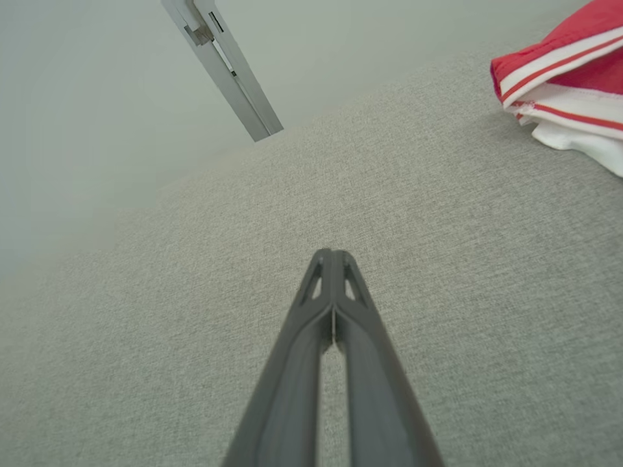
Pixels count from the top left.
Prompt: What distance separates the surface at (x=319, y=142) from the camera? Round it.
Response: Depth: 0.33 metres.

Prompt: Which of these two is further from the camera: the surface at (x=431, y=346), the surface at (x=254, y=259)?
Response: I think the surface at (x=254, y=259).

Prompt: From the camera, how far is the surface at (x=479, y=218)? Round it.
Response: Approximately 0.18 metres.

Prompt: How far does the surface at (x=589, y=233) lie from the point of view of this shot? Round it.
Response: 0.15 metres or so.

